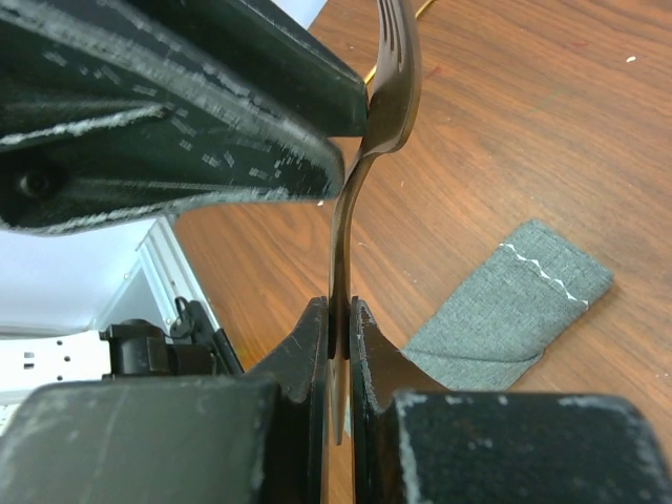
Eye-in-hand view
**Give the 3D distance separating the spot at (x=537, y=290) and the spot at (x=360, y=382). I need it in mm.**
I get 263 millimetres.

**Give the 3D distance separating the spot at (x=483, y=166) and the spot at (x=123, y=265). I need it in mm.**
I get 623 millimetres.

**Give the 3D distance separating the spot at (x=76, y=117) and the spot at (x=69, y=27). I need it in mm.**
I get 19 millimetres.

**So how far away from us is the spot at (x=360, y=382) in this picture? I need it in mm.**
I'd say 78 millimetres.

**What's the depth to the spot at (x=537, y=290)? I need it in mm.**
Looks like 302 millimetres.

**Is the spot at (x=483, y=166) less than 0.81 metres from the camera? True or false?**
true

